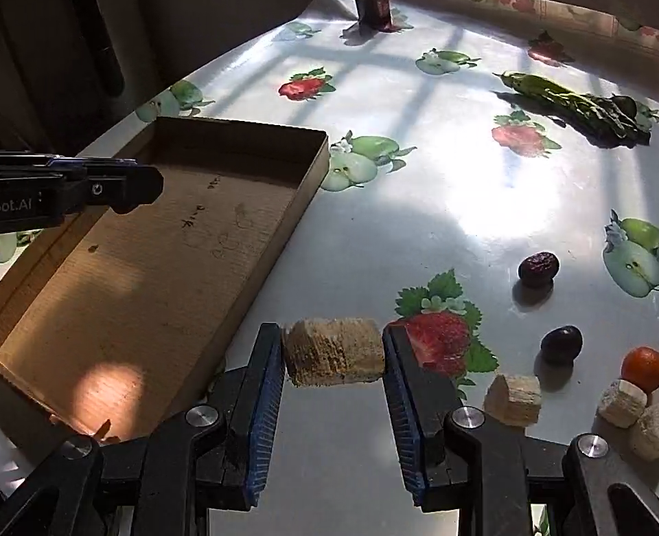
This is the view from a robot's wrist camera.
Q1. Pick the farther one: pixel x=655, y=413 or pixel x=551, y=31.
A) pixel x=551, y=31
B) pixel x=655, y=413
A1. A

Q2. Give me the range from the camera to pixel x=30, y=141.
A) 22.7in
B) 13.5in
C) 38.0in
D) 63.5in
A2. D

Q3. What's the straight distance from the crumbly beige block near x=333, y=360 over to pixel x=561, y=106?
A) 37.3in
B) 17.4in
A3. B

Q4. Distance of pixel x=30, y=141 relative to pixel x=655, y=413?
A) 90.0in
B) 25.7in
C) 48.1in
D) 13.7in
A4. A

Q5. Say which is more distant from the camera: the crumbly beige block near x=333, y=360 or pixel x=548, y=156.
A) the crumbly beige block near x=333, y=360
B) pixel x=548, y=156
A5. B

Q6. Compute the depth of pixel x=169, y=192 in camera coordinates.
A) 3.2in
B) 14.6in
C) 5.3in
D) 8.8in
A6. B

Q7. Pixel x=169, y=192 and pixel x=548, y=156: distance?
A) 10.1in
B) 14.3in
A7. B

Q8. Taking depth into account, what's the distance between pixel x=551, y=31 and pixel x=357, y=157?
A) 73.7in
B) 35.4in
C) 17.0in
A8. C

